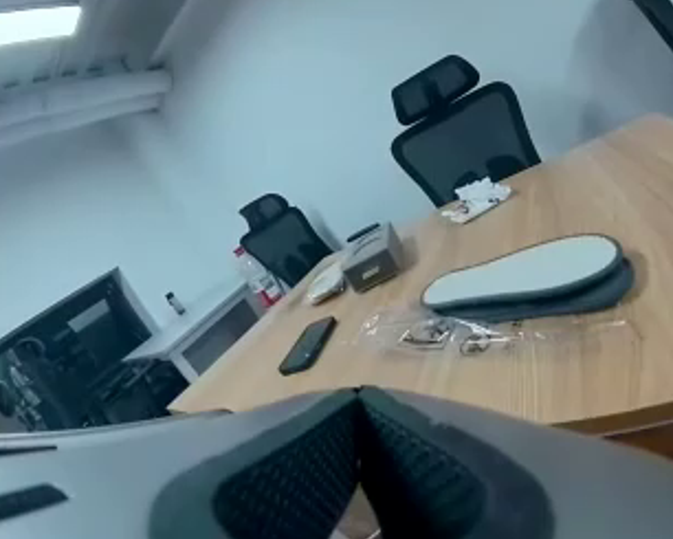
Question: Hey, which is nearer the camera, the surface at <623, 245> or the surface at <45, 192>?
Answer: The surface at <623, 245>.

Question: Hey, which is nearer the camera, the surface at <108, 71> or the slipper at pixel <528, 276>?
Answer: The slipper at pixel <528, 276>.

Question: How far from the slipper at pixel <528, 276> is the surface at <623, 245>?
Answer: 0.13 m.

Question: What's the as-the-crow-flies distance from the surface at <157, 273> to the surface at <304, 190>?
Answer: 1.54 m.

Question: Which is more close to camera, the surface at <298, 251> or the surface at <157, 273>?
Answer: The surface at <298, 251>.

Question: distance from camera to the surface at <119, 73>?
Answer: 2.13 m.

